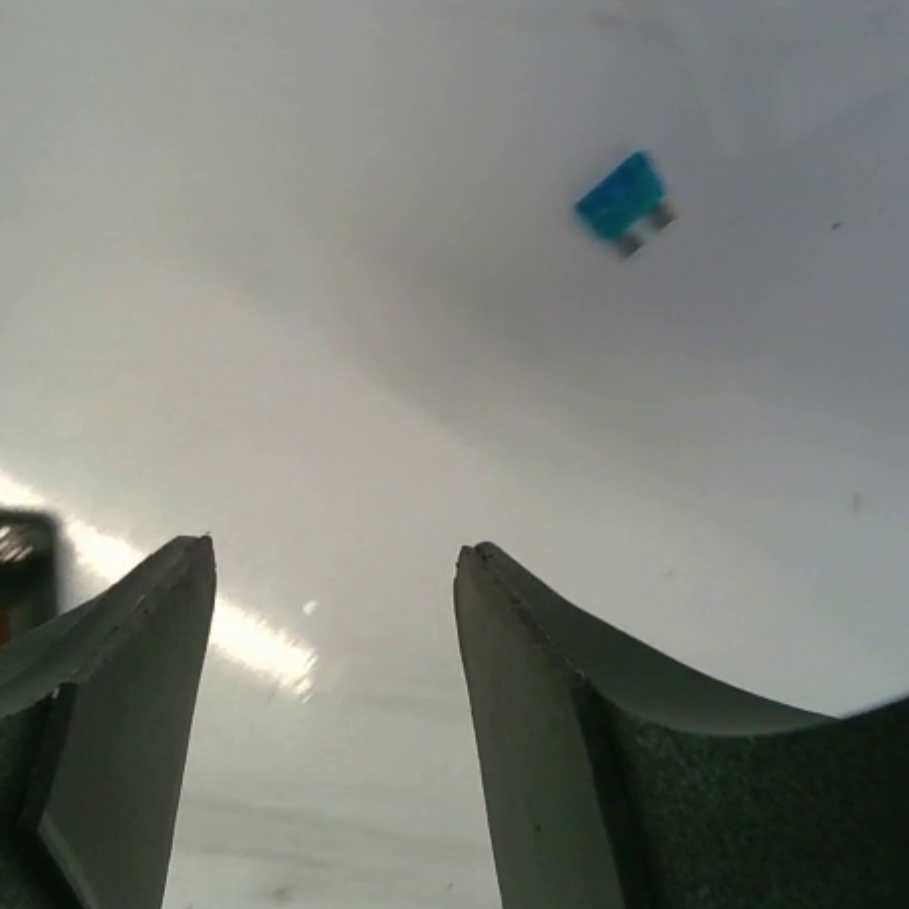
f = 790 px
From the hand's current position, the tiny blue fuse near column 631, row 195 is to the right.
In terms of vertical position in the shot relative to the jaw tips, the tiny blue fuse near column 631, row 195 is further up.
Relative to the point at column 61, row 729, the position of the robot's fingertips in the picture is higher.
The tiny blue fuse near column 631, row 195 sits 18.5 cm from the camera.
